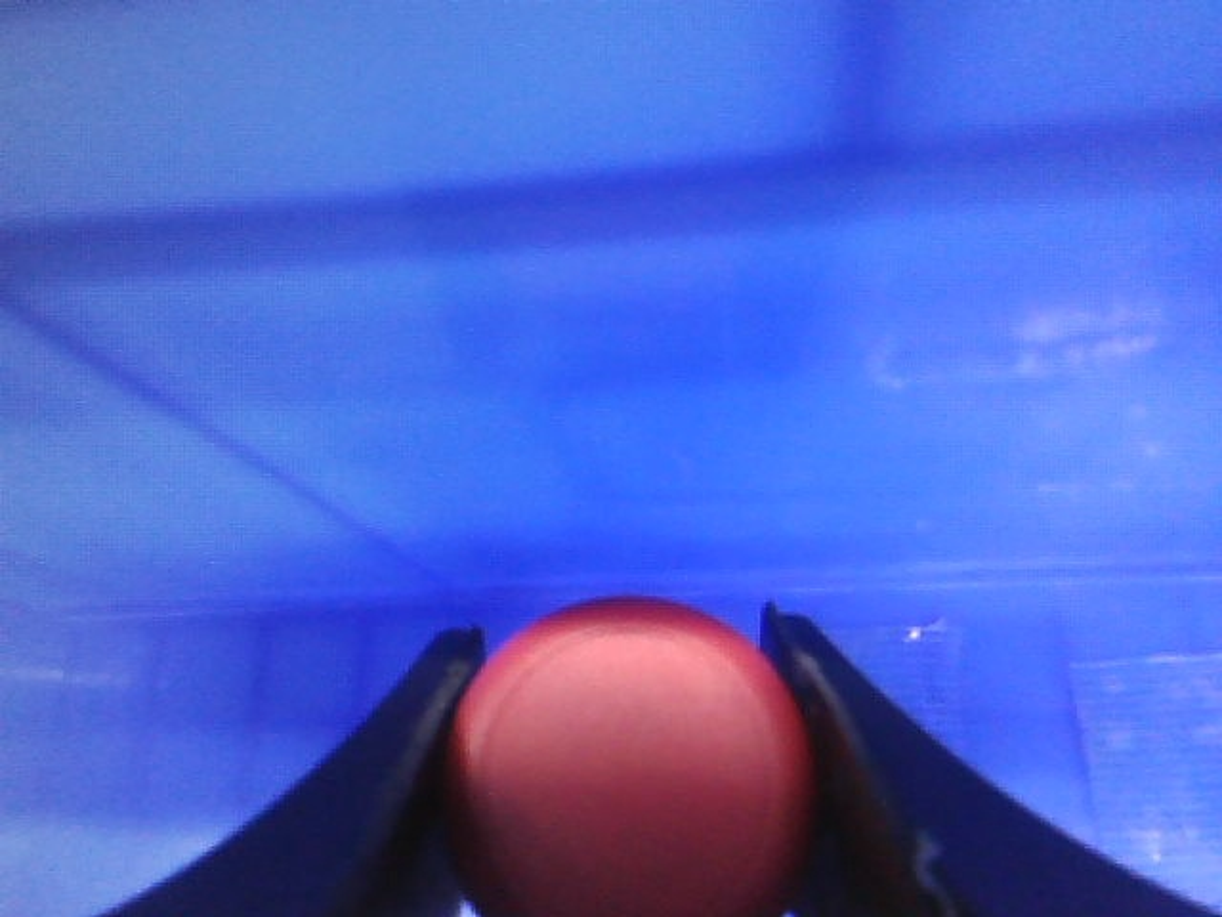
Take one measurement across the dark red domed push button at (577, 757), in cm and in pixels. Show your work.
Real size ≈ 3.4 cm
Edge pixels: (449, 757), (810, 757)
Size in pixels = 810 - 449 = 361 px
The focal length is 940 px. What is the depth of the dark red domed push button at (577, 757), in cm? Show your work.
Depth = focal length * real size / size in pixels = 940 * 3.4 / 361 = 8.9 cm
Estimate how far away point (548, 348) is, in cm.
9.2
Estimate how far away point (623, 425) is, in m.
0.110
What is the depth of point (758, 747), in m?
0.090
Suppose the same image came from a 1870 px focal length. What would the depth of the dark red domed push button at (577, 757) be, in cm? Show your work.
Depth = focal length * real size / size in pixels = 1870 * 3.4 / 361 = 17.6 cm
